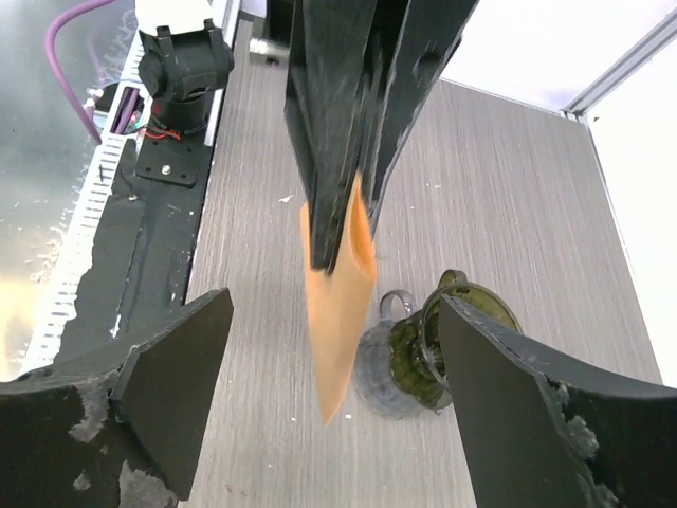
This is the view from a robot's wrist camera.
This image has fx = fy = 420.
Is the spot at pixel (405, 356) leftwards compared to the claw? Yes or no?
No
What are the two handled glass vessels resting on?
They are resting on a grey, wood-grained surface.
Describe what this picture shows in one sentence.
A dark robotic gripper holds a folded orange-tan piece that looks like paper above a grey tabletop, with a clear glass cup and a green glass vessel nearby and another piece of robot hardware at the upper left.
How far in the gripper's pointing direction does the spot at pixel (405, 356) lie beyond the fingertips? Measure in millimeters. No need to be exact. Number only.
88
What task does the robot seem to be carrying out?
It seems to be placing a paper coffee filter into a dripper or cup.
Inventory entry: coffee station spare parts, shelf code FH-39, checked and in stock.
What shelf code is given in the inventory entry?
The shelf code is FH-39.
